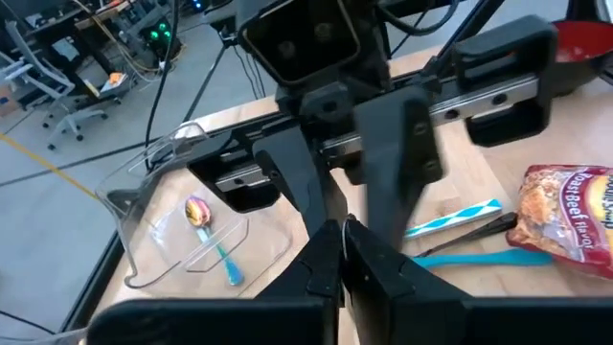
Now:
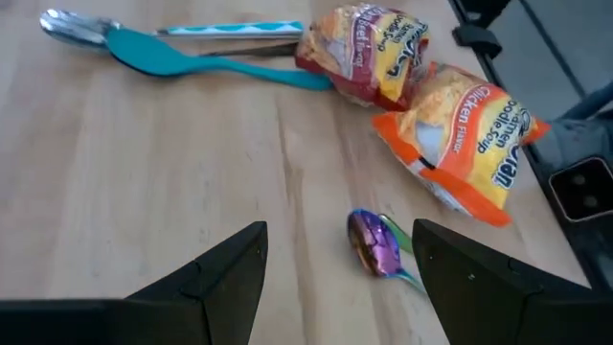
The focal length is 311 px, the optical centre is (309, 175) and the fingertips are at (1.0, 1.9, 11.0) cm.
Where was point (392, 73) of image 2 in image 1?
out of view
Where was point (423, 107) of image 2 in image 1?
out of view
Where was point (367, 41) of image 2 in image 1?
[587, 219]
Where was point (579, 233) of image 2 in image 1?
out of view
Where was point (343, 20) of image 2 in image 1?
[548, 201]
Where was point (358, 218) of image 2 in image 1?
out of view
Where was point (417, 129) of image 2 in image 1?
out of view
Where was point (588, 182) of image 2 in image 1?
out of view
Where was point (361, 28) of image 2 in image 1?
[572, 205]
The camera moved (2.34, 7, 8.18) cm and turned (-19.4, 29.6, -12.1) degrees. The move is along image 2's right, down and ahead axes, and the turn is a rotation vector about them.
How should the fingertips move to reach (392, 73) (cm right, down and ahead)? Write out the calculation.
Match in image 1: out of view, so can't triangulate
Depth ≈ 23.2 cm
Right of the camera = (x - centre x) · depth / focal length = (392 - 309) · 23.2 / 311 = 6.2 cm
Down from the camera = (y - centre y) · depth / focal length = (73 - 175) · 23.2 / 311 = -7.6 cm
Offset = (right, down, depth) - fingertips = (6.2, -7.6, 23.2) - (1.0, 1.9, 11.0) = (5.2, -9.5, 12.2) cm
Would the fingertips close on that exact spot? no
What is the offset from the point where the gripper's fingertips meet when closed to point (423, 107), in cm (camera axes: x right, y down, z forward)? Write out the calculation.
Match in image 1: out of view, so can't triangulate
Depth ≈ 22.9 cm
Right of the camera = (x - centre x) · depth / focal length = (423 - 309) · 22.9 / 311 = 8.4 cm
Down from the camera = (y - centre y) · depth / focal length = (107 - 175) · 22.9 / 311 = -5.0 cm
Offset = (right, down, depth) - fingertips = (8.4, -5.0, 22.9) - (1.0, 1.9, 11.0) = (7.4, -6.9, 11.9) cm
Would the fingertips close on that exact spot? no
